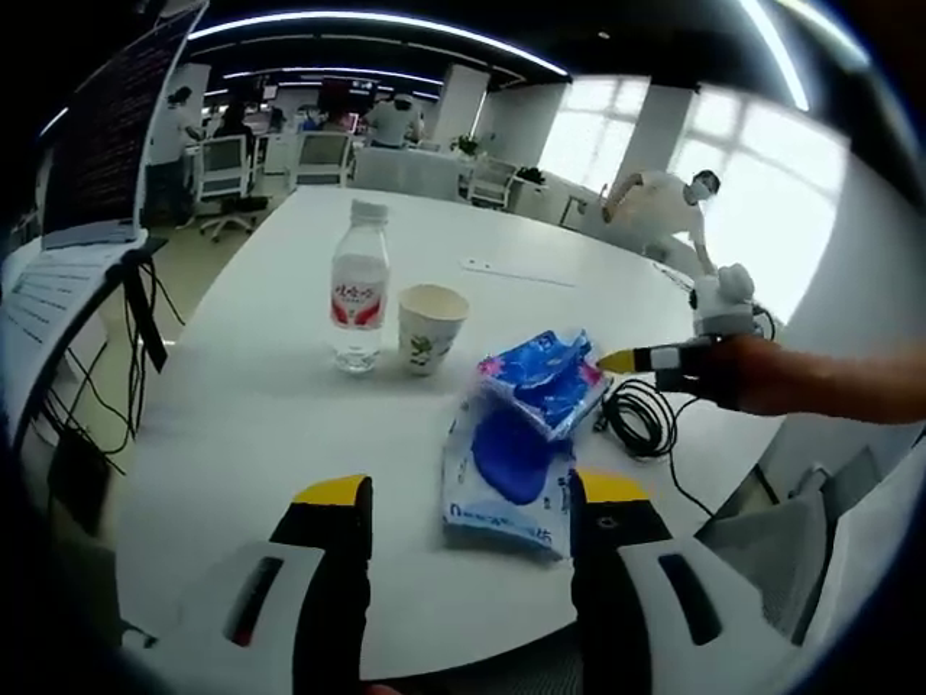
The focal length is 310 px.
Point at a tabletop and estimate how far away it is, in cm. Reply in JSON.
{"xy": [217, 420], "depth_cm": 20.3}
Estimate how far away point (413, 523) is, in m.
0.20
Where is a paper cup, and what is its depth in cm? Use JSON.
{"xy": [431, 326], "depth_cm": 28.8}
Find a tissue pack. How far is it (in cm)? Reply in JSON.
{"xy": [546, 380], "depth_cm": 28.4}
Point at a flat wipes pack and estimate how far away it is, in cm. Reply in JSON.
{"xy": [501, 478], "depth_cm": 24.2}
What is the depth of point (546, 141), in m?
3.80
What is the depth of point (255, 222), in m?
2.13
